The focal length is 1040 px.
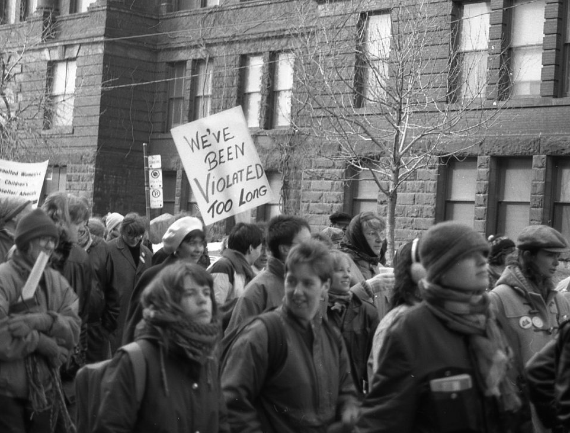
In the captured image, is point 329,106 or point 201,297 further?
point 329,106

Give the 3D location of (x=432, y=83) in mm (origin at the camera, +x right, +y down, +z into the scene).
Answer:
(3135, -2815, 22121)

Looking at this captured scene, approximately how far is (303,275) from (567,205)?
55.7ft

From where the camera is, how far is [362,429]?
12.6ft

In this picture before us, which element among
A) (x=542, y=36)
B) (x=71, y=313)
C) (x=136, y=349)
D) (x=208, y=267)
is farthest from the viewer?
(x=542, y=36)

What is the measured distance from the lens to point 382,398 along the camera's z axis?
12.4 feet

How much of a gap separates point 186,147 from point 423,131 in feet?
33.6

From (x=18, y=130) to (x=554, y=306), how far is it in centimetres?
2684

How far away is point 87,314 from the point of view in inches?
316

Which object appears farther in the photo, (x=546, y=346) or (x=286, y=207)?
(x=286, y=207)

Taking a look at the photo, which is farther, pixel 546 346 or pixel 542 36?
pixel 542 36

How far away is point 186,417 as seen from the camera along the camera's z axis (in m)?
4.22

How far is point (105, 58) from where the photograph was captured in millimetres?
30681

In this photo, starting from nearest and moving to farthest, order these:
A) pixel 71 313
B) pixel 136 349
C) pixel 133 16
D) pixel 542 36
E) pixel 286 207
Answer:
pixel 136 349 → pixel 71 313 → pixel 542 36 → pixel 286 207 → pixel 133 16

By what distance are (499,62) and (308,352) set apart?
17.9m

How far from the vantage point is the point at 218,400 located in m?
4.34

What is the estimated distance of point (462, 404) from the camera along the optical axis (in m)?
3.70

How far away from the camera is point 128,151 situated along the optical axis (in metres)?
31.3

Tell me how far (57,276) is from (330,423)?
2.07 metres

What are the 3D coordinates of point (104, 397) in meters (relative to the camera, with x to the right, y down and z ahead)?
(-0.72, 0.72, 4.13)

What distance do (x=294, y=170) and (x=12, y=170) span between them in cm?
1210

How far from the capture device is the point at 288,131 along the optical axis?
2658cm

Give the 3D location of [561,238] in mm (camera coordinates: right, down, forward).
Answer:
(1729, 137, 6530)
